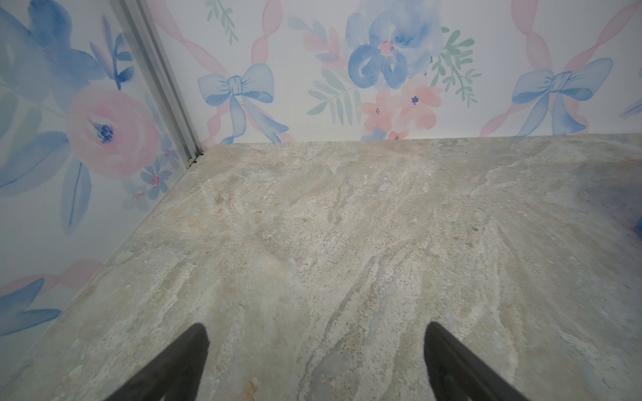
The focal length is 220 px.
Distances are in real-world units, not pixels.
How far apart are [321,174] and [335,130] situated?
141 mm

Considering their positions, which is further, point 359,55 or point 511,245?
point 359,55

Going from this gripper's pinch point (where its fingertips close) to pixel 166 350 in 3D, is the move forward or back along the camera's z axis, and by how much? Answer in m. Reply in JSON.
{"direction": "back", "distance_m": 0.019}

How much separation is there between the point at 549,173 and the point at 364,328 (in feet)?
1.169

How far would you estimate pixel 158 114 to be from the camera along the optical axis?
405 millimetres

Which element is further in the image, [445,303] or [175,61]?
[175,61]

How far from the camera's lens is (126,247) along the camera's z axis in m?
0.269

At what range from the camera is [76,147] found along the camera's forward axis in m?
0.276

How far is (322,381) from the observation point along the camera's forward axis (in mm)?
162

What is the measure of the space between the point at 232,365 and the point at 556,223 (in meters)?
0.362

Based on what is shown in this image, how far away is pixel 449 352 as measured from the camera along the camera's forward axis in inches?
3.02

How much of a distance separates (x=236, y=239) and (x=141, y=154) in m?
0.247

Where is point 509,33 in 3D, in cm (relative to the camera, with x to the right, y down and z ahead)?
(30.6, -25.4, 35.6)

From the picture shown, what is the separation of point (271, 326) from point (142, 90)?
413 millimetres

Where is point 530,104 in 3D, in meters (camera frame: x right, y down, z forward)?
(0.393, -0.171, 0.412)

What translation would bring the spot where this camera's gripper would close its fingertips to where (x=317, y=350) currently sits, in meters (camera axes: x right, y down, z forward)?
(0.002, 0.056, 0.082)

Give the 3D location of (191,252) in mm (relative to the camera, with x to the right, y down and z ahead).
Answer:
(-144, 51, 259)

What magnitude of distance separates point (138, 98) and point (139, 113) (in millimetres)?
23

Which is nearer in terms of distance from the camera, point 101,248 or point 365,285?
point 365,285

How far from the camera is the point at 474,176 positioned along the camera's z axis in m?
0.332

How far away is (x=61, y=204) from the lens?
25.9 cm

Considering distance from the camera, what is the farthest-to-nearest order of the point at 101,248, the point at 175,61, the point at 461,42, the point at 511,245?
the point at 175,61 → the point at 461,42 → the point at 101,248 → the point at 511,245

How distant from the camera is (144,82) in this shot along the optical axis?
377 millimetres

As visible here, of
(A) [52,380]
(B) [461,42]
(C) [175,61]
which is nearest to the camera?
(A) [52,380]

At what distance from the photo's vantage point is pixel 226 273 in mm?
234

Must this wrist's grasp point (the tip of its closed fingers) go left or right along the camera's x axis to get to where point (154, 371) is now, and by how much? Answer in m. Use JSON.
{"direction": "left", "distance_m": 0.048}

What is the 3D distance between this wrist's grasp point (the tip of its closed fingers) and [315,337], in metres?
0.103
